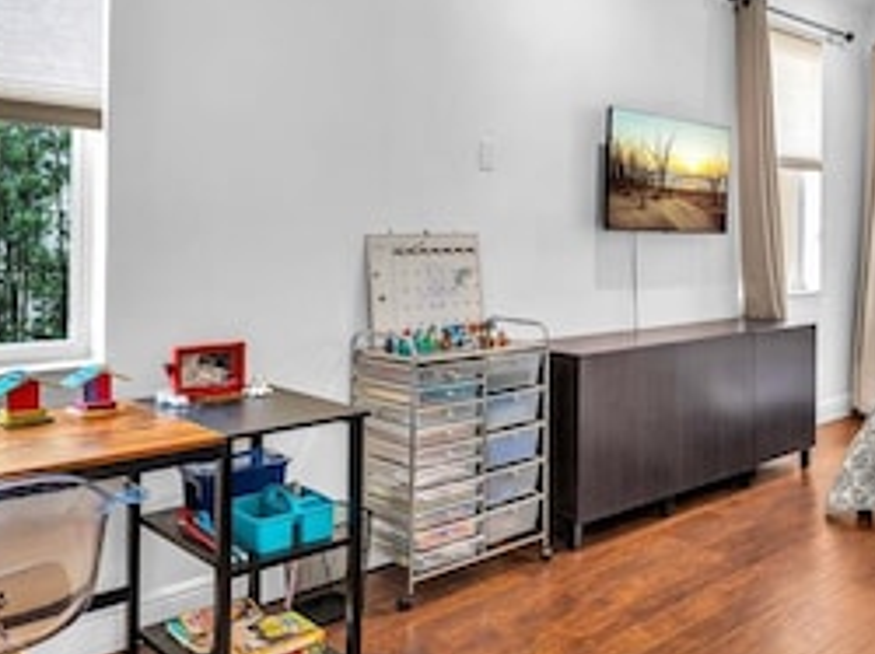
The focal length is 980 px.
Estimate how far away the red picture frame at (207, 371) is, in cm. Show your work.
Opposite edges: (166, 371), (247, 371)
Real size ~ 22.9 cm
Size in pixels = 247 - 166 = 81 px
Distance from the camera = focal length * real size / size in pixels = 980 * 22.9 / 81 = 277.1 cm
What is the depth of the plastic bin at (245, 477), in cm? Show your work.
Opposite edges: (182, 494), (289, 461)
Real size ~ 30.5 cm
Size in pixels = sqrt((289 - 182)**2 + (494 - 461)**2) = 112 px
Distance from the camera = focal length * real size / size in pixels = 980 * 30.5 / 112 = 266.9 cm
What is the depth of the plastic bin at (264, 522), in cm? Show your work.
Opposite edges: (265, 488), (265, 558)
Real size ~ 17.9 cm
Size in pixels = 558 - 488 = 70 px
Distance from the camera = focal length * real size / size in pixels = 980 * 17.9 / 70 = 250.6 cm
